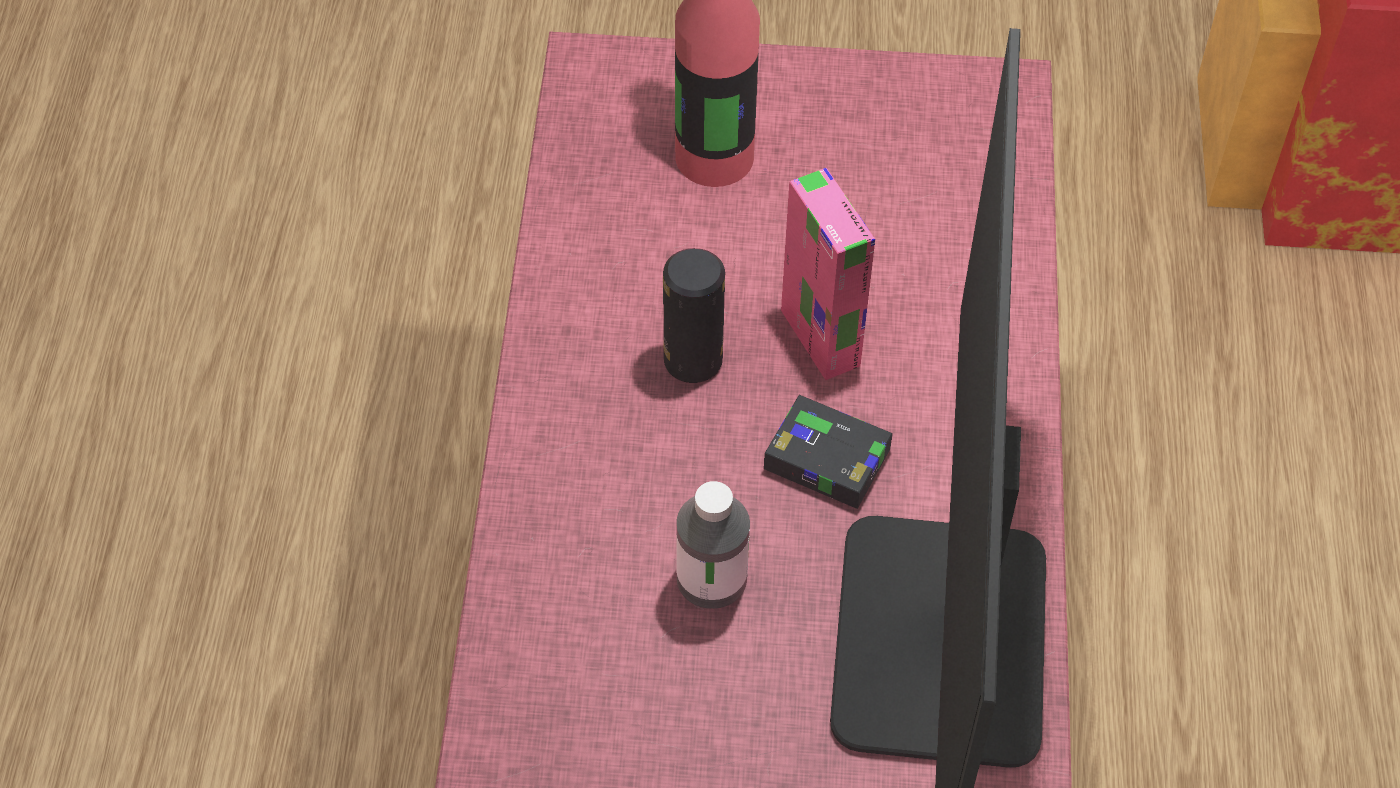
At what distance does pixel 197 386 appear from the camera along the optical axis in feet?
10.21

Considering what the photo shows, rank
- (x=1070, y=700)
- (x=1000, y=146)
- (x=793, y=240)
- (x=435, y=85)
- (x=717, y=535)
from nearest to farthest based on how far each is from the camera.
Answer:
1. (x=1000, y=146)
2. (x=717, y=535)
3. (x=793, y=240)
4. (x=1070, y=700)
5. (x=435, y=85)

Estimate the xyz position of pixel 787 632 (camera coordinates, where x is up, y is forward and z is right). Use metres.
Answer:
(-0.198, 1.829, 0.073)

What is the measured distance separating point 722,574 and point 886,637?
0.15 meters

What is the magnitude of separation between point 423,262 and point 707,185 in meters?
1.21

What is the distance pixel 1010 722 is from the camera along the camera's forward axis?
1.77 meters

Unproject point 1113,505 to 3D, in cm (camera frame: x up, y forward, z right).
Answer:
(-15.2, 301.1, 56.5)

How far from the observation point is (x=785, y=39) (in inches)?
138.04

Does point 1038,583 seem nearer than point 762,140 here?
Yes

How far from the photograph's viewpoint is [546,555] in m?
1.87

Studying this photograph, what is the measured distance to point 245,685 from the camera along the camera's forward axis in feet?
9.32

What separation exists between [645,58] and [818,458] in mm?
518

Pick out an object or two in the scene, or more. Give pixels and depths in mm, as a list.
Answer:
- box (826,273): 1869 mm
- bottle (712,547): 1767 mm

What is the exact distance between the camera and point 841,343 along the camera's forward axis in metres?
1.94

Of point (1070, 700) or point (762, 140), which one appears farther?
point (1070, 700)

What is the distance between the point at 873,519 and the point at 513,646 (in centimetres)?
32.4

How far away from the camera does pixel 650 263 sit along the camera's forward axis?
6.729 ft

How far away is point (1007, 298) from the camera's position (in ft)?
4.88
